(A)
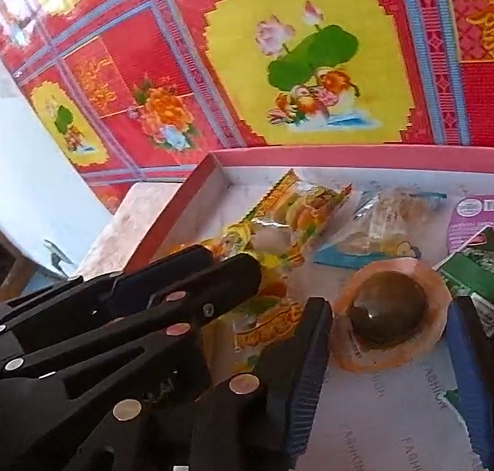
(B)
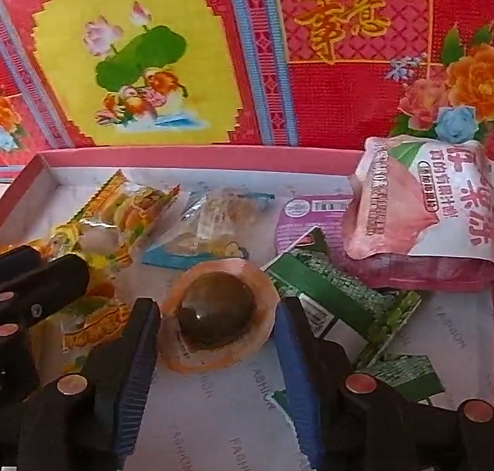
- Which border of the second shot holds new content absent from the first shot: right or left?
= right
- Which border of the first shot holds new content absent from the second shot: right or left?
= left
